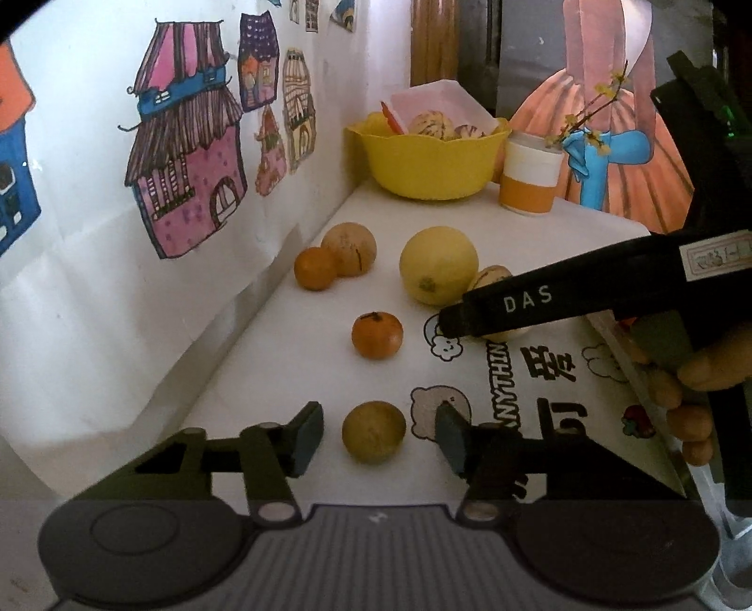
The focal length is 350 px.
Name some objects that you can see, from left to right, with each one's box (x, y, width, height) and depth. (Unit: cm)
brown round fruit: [294, 247, 43, 44]; 25.0 cm
tan round fruit: [321, 222, 56, 55]; 26.5 cm
tan round fruit: [342, 401, 65, 63]; 14.3 cm
yellow plastic basket: [348, 112, 163, 89]; 37.5 cm
brown round fruit: [351, 312, 52, 48]; 19.6 cm
yellow round fruit: [400, 227, 79, 80]; 22.0 cm
tan round fruit: [408, 110, 49, 30]; 33.3 cm
tan round fruit: [455, 125, 30, 14]; 35.6 cm
tan round fruit: [469, 265, 62, 78]; 20.4 cm
white and orange cup: [499, 131, 65, 84]; 39.1 cm

